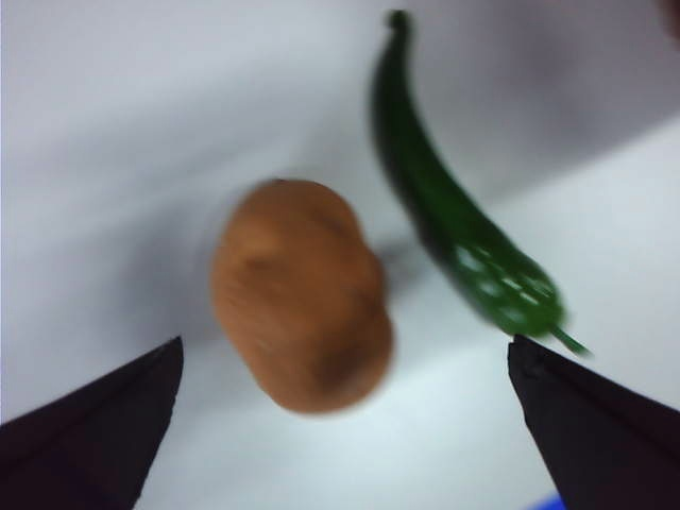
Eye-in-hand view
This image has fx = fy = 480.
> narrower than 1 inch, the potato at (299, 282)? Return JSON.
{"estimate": false}
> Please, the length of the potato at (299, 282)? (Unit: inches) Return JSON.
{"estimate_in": 3.3}
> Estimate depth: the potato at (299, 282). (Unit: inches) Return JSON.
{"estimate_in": 6.3}
